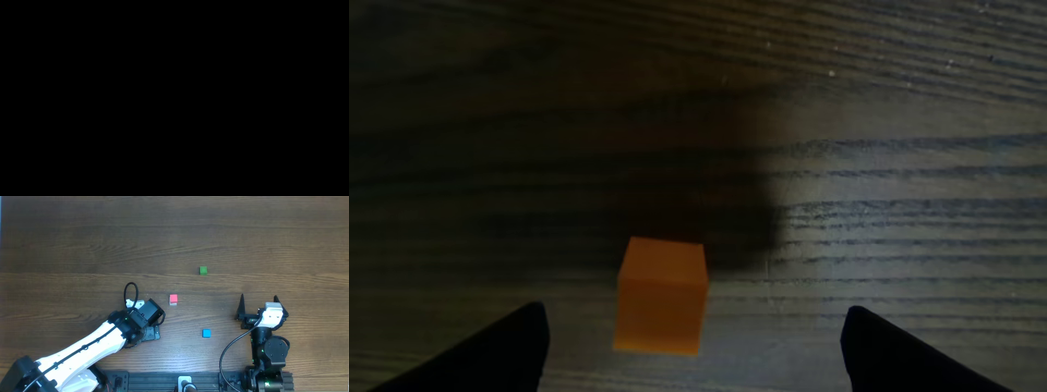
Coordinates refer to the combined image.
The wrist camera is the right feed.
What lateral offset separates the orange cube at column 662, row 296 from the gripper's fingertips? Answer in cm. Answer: left by 0.8 centimetres
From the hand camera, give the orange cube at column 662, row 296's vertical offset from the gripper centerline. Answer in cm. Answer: up by 0.6 centimetres
